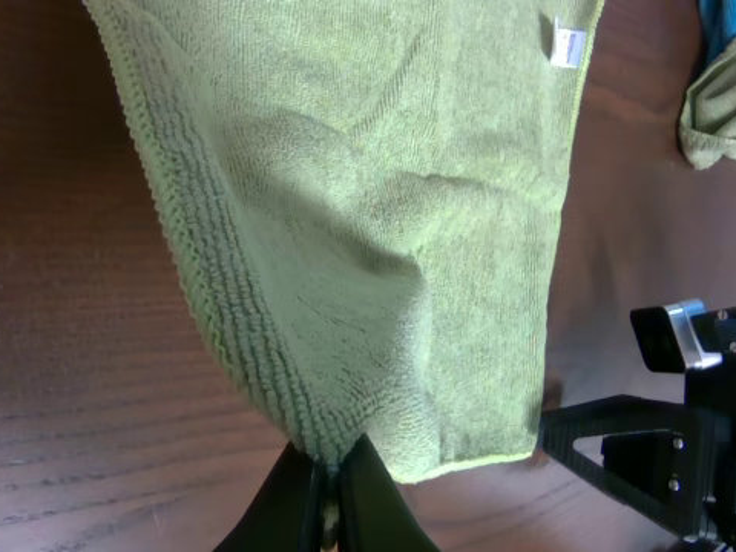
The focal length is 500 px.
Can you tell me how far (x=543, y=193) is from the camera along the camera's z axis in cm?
33.1

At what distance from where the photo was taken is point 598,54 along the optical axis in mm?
376

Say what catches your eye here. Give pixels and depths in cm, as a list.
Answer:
- fabric (367,230): 24.0 cm

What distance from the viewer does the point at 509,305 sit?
0.306 metres

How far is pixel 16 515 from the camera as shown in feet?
0.488

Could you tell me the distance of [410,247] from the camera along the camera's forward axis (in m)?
0.262

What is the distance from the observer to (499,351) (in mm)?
299

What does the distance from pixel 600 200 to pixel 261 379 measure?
0.366 meters

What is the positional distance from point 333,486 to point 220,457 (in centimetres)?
13.4

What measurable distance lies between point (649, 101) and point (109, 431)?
0.468 m

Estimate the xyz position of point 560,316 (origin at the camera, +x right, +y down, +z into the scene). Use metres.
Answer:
(0.132, 0.028, 0.356)

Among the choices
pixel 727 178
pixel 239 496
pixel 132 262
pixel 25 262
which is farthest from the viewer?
pixel 727 178

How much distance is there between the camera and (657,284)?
0.462 metres

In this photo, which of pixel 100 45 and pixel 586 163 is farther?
pixel 586 163

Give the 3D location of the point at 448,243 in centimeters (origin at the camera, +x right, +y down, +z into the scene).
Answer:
(4.4, -1.8, 28.1)

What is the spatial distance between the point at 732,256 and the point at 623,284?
0.268 metres

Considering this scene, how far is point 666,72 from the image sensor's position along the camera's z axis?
17.84 inches

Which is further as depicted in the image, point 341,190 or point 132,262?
point 341,190
